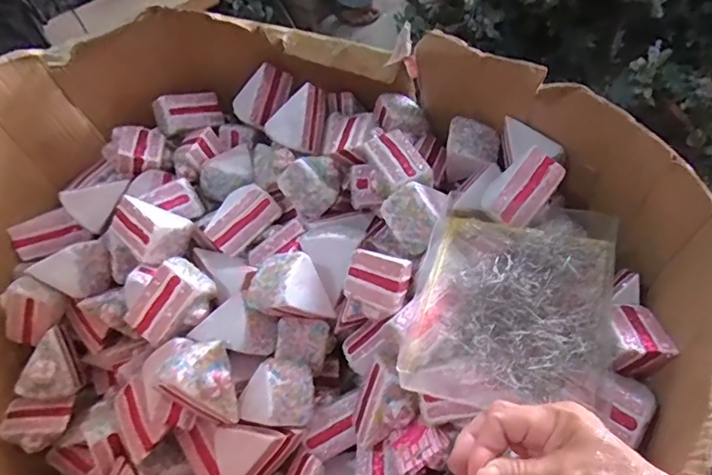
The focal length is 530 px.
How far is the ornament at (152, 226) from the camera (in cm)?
64.0
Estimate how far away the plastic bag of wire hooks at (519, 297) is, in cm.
49.4
